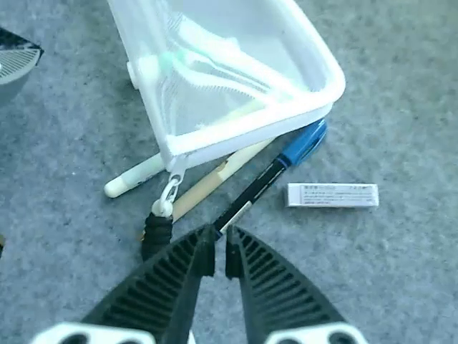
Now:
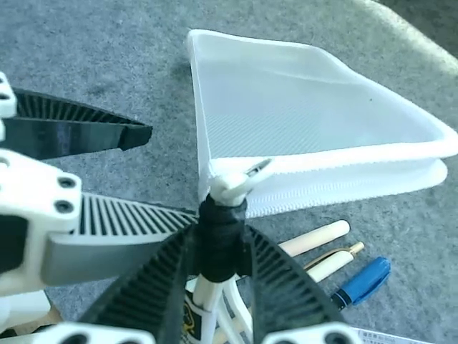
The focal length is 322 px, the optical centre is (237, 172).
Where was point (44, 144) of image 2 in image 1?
out of view
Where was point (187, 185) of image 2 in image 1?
[108, 81]
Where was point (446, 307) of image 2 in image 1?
[384, 154]
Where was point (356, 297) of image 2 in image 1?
[297, 159]
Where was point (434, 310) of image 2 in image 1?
[372, 159]
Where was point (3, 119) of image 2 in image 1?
out of view
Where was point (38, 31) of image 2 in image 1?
out of view
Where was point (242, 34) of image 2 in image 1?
out of view
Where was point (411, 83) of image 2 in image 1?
out of view
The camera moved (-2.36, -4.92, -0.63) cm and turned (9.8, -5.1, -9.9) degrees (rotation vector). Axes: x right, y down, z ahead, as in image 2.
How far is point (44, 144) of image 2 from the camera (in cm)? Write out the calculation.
In image 1: out of view, so can't triangulate
Depth: about 13.3 cm
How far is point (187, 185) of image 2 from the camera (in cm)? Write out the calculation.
In image 1: (108, 81)
Lens distortion: small
Without the rotation = (108, 81) rotated by (-9.8, 5.1, 9.9) degrees = (156, 123)
Parallax in y = 123 - 185 = -62 px
Pixels from centre = 123 - 172 = -49 px
Depth = (focal length * move down - pixels from centre * move ahead) / parallax = (322 * (-4.92) - (-49) * (-0.63)) / (-62) = (-1584.24 - 30.87) / (-62) = -1615.11 / (-62) = 26.1 cm
